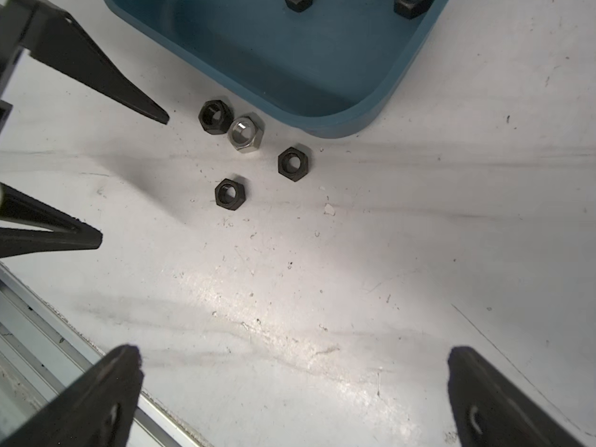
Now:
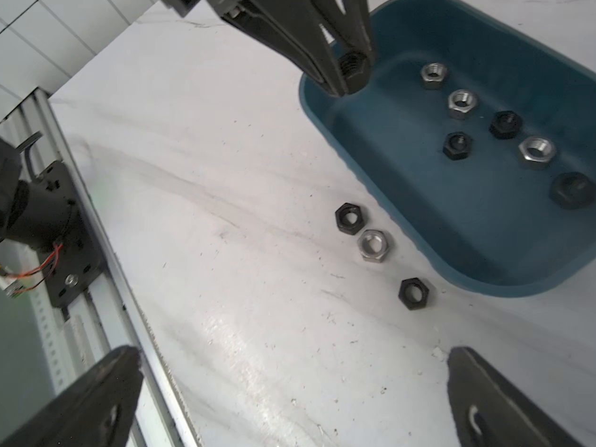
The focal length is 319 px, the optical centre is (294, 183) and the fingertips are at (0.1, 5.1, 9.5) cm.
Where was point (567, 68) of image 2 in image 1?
out of view
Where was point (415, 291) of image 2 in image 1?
[293, 161]
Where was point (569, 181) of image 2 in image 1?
out of view
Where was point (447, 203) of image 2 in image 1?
[303, 60]
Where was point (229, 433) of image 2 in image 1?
[166, 369]
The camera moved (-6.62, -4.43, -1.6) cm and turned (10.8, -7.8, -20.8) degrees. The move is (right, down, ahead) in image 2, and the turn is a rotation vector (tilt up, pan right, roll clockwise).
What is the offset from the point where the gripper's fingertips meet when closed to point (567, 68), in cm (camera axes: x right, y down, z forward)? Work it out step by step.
Match in image 1: out of view, so can't triangulate
Depth by eye: about 22.7 cm
Right of the camera: about 19.6 cm
Down from the camera: about -7.6 cm
Offset = (right, down, depth) - fingertips = (19.6, -7.6, 22.7) - (0.1, 5.1, 9.5) = (19.5, -12.7, 13.2) cm
Would closing now pinch that exact spot? no
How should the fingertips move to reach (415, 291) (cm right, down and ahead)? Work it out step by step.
Match in image 1: (293, 161)
Lens distortion: small
Corrected for the turn = (293, 161) rotated by (-10.8, 7.8, 20.8) degrees = (333, 229)
Parallax in x = 333 - 415 = -82 px
Pixels from centre = 333 - 294 = 39 px
Depth = (focal length * move right - pixels from centre * move ahead) / parallax = (319 * (-6.62) - 39 * (-1.6)) / (-82) = (-2111.78 - (-62.4)) / (-82) = -2049.38 / (-82) = 25.0 cm
Right of the camera: about 9.5 cm
Down from the camera: about 7.9 cm
Offset = (right, down, depth) - fingertips = (9.5, 7.9, 25.0) - (0.1, 5.1, 9.5) = (9.4, 2.8, 15.5) cm
Would closing now pinch that exact spot? no
